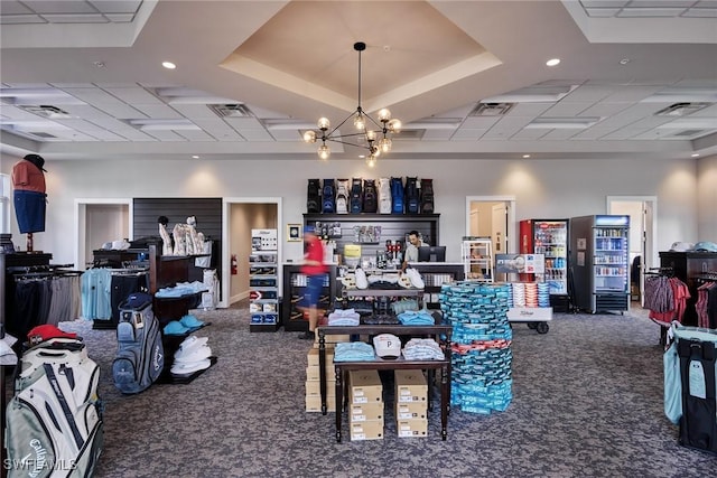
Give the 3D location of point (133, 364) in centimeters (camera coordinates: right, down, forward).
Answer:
(-223, 124, 379)

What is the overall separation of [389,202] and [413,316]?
16.4 feet

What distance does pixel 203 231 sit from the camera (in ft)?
28.6

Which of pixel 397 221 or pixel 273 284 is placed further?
pixel 397 221

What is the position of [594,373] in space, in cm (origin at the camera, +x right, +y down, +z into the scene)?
(271, 154, 439)

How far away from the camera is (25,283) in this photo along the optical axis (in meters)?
4.03

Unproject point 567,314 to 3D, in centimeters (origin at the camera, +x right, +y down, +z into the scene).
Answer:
(442, 159, 809)

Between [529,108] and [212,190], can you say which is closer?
[529,108]

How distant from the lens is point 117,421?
3289 mm

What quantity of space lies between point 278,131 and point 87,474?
234 inches

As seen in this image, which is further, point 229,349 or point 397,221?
point 397,221

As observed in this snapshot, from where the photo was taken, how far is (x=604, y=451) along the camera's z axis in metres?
2.79

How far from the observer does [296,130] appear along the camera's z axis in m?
7.11

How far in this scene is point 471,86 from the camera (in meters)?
4.62

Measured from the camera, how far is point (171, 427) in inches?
126

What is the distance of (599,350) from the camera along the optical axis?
5.28 metres

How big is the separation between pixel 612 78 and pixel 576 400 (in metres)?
3.60

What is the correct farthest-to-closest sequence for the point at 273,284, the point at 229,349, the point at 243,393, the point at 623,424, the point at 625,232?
1. the point at 625,232
2. the point at 273,284
3. the point at 229,349
4. the point at 243,393
5. the point at 623,424

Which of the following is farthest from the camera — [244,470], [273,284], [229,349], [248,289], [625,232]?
[248,289]

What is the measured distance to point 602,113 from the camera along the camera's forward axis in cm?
622

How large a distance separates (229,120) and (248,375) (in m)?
4.28

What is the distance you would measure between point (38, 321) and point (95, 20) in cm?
316

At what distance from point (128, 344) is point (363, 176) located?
580 cm
